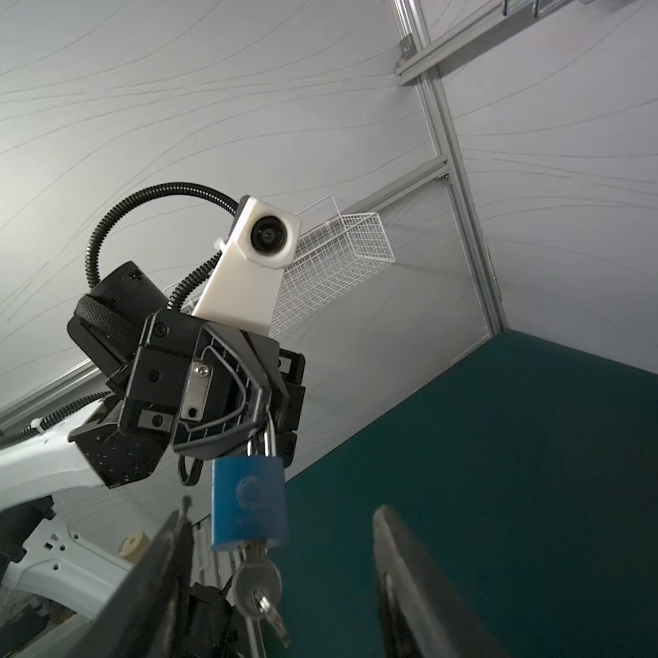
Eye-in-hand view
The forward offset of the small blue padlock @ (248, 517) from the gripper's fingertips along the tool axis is 0.9 centimeters.
